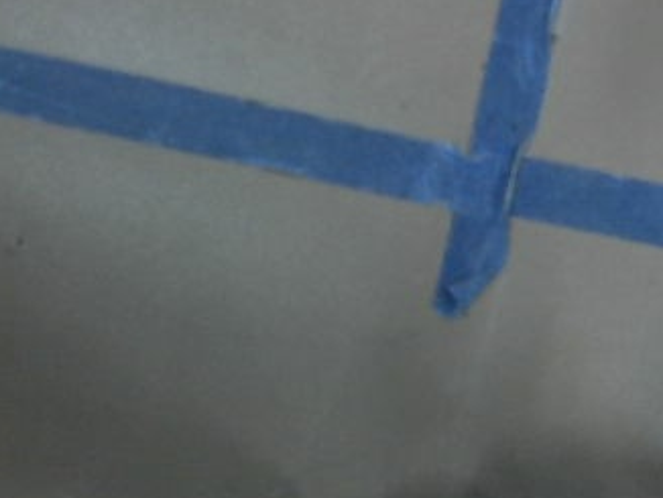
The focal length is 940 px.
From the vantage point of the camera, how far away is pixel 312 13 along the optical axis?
14.8 centimetres

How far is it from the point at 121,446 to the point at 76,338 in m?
0.019

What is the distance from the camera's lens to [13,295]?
0.515 feet

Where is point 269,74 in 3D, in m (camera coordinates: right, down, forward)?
(-0.010, -0.028, 0.150)

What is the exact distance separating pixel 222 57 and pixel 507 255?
0.180ft

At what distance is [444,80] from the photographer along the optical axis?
0.485 ft

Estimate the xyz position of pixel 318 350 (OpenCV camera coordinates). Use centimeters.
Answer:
(-0.2, 1.6, 15.5)

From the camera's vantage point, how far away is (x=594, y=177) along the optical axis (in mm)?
148

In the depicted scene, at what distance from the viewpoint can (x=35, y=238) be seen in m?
0.155

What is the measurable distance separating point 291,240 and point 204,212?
0.014 m

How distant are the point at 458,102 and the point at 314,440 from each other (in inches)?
2.35

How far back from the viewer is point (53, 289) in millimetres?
156

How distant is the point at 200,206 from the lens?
0.153 metres

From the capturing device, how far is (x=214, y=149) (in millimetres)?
152

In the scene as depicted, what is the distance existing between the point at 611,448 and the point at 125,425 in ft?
0.262

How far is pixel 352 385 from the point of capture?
0.155m

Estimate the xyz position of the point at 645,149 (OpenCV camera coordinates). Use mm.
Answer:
(50, -16, 147)

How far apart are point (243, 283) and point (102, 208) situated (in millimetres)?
25
